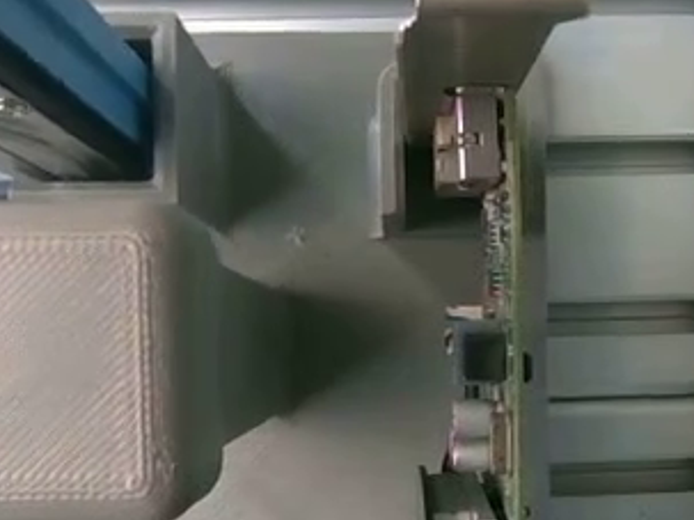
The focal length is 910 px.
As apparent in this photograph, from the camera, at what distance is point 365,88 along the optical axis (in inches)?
8.87

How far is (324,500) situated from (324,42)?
111 millimetres

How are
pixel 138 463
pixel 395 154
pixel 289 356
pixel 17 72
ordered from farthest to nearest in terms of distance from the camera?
pixel 289 356 > pixel 395 154 > pixel 17 72 > pixel 138 463

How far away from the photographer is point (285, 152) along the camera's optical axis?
8.82 inches

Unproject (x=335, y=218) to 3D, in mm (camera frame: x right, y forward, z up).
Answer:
(-2, 222, 10)

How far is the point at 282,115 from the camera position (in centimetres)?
22.5

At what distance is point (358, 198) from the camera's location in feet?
0.729

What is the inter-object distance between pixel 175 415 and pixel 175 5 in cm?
17.3

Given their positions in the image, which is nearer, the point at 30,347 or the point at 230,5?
the point at 30,347

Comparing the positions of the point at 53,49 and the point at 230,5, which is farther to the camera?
the point at 230,5

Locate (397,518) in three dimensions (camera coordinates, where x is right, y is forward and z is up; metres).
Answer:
(0.012, 0.214, -0.063)

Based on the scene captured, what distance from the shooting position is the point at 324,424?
21.7 centimetres

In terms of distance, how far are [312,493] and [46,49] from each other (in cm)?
12.0

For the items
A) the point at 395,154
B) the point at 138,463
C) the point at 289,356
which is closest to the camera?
the point at 138,463

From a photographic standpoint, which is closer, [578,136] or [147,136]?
[147,136]

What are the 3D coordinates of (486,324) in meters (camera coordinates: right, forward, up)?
(0.023, 0.149, -0.011)

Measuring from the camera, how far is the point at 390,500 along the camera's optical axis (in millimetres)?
215

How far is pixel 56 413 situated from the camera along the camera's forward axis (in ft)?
0.257

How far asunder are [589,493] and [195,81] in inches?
5.26

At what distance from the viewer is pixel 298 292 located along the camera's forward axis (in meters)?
0.220

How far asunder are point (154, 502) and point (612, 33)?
7.32 inches

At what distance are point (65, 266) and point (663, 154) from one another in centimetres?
17.8

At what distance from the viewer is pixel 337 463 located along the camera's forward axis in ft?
0.709
